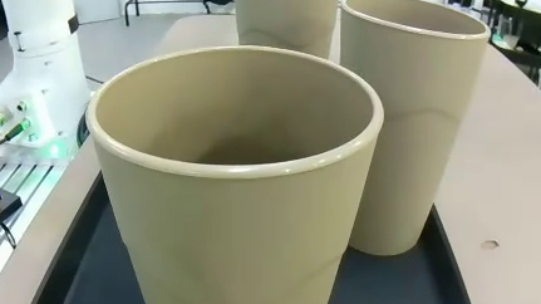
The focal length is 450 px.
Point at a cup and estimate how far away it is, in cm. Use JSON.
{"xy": [236, 151], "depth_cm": 18.5}
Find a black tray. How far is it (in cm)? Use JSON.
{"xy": [412, 293], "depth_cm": 27.5}
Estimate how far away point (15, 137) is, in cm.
65.3
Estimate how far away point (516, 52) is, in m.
2.204
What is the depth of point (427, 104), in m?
0.218
